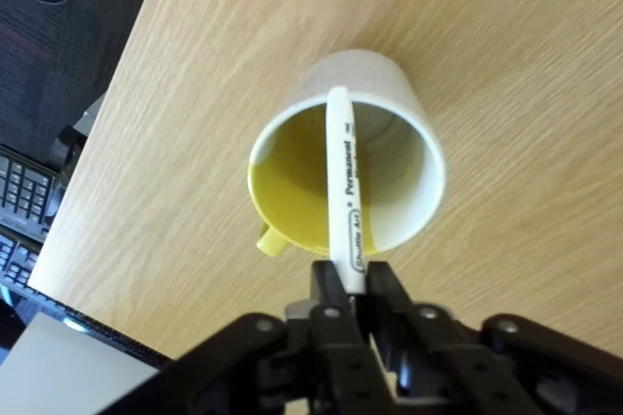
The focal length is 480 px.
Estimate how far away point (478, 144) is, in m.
0.32
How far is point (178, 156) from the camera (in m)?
0.37
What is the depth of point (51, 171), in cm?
64.6
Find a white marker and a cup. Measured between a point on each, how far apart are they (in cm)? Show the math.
White marker: at (342, 160), depth ≈ 17.7 cm
Cup: at (397, 145), depth ≈ 30.7 cm
Offset across the image ≈ 6.3 cm
Depth offset = 30.7 − 17.7 = 13.0 cm
Total distance = √(offset across the image² + depth offset²) = √(6.3² + 13.0²) = 14.4 cm
